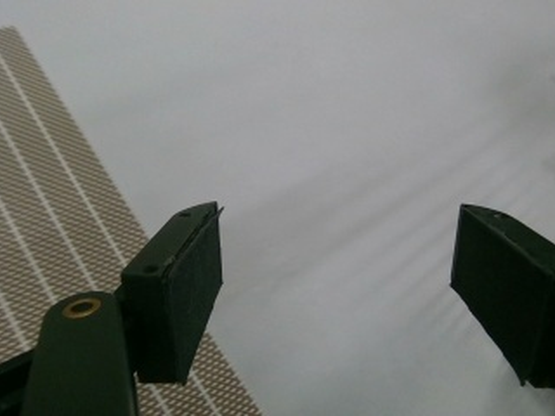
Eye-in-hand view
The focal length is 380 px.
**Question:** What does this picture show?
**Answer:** It shows my open, empty black gripper above a pale surface, with part of a striped brown mat on the left.

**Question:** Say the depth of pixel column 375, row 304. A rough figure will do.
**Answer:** About 165 mm.

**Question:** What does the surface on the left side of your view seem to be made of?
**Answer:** It seems to be made of a woven material, like fabric or plastic strands.

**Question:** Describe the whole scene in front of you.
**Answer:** My two dark gripper fingers are open over a plain, pale surface with soft shadows on it. On the left, a brown woven mat with light stripes lies partly under one finger in the view. Nothing is held between the fingers.

